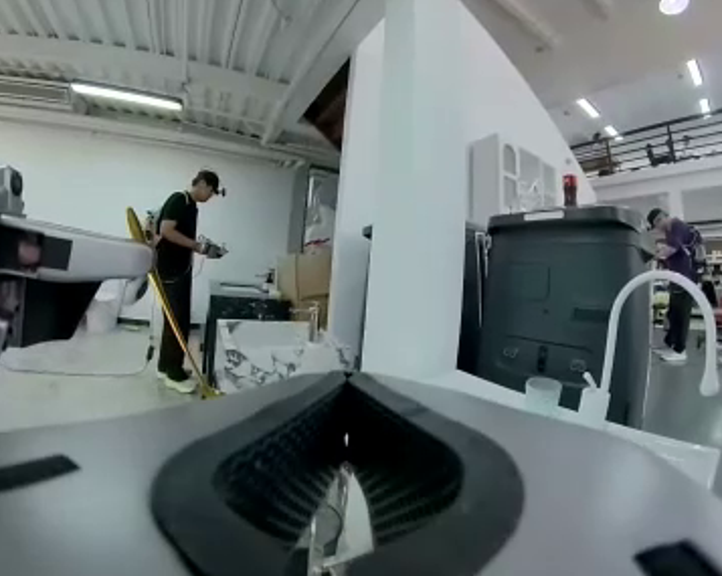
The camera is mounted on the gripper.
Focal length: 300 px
Is distance camera to the cup smaller than 96 centimetres? Answer yes or no.
=> yes
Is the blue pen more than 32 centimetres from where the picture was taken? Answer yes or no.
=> not in this picture
What distance separates pixel (365, 75) from the camera?
=> 167 centimetres
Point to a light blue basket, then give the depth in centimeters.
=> no light blue basket in this image
